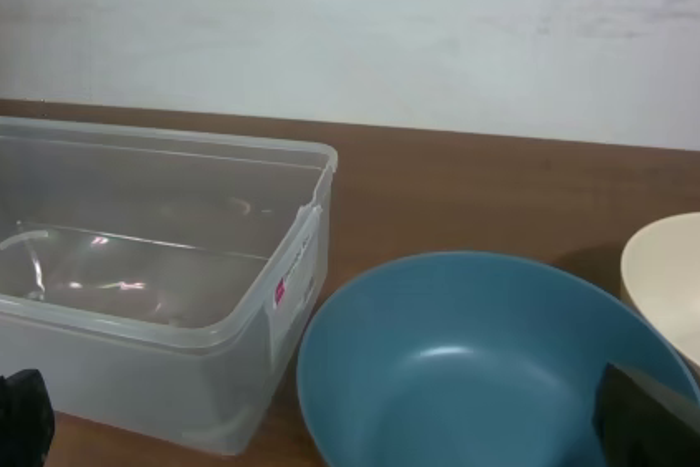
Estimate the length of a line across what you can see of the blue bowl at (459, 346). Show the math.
Real size ≈ 16.5 cm
Edges: (298, 376), (690, 376)
Size in pixels = 690 − 298 = 392 px
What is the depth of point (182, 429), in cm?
27.2
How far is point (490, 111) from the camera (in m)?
0.59
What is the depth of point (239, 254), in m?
0.42
